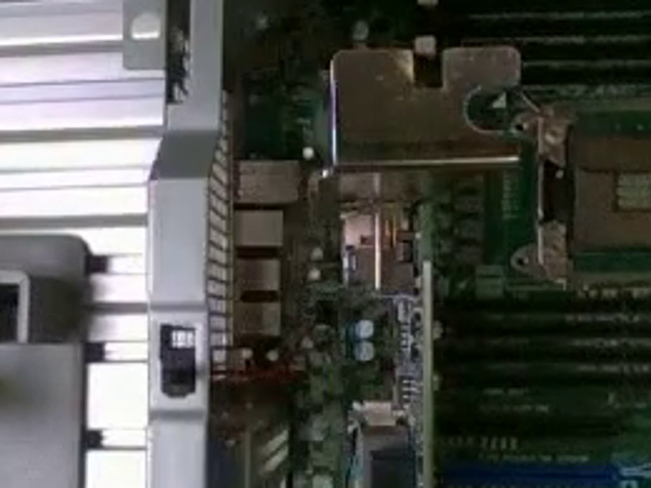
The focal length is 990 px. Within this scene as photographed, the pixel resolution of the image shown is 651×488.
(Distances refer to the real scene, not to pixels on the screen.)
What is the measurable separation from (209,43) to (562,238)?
0.18 m

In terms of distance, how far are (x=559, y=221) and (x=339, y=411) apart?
12.1cm

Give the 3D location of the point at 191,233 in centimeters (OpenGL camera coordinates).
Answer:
(-3.7, 0.2, -27.0)

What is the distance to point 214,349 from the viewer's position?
289 mm

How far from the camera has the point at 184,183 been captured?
27.2 centimetres

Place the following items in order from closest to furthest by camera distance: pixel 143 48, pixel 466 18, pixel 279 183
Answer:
pixel 143 48 → pixel 279 183 → pixel 466 18

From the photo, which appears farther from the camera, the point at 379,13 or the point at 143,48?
the point at 379,13

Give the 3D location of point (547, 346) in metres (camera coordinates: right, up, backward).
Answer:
(0.091, -0.043, -0.407)

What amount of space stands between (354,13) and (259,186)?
91 mm

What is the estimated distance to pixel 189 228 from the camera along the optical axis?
27.0cm

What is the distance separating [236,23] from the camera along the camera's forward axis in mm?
333

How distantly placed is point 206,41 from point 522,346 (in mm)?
192

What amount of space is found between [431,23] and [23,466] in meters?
0.26

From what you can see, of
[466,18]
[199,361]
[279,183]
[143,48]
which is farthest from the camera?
[466,18]

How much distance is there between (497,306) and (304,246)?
0.276 ft

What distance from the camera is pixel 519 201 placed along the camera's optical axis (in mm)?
416

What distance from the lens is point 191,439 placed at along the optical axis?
26.4 cm

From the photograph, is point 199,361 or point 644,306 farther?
point 644,306

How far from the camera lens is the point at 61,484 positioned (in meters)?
0.43

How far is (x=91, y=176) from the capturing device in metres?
0.45

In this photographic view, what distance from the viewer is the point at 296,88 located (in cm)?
42.8

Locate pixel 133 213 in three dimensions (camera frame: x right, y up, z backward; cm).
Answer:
(-8.7, 1.3, -44.9)

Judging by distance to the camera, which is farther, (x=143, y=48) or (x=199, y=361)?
(x=143, y=48)
